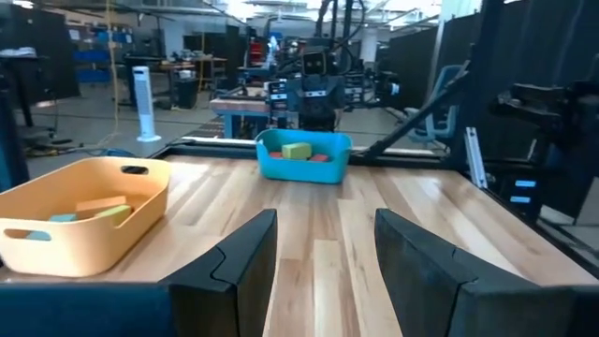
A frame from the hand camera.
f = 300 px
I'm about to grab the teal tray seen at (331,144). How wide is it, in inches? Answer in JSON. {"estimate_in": 7.3}
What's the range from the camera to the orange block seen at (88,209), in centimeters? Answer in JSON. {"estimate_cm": 42.5}
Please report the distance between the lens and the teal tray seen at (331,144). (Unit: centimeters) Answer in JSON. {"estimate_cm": 71.7}
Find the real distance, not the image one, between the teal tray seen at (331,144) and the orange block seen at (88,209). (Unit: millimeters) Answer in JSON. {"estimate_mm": 487}
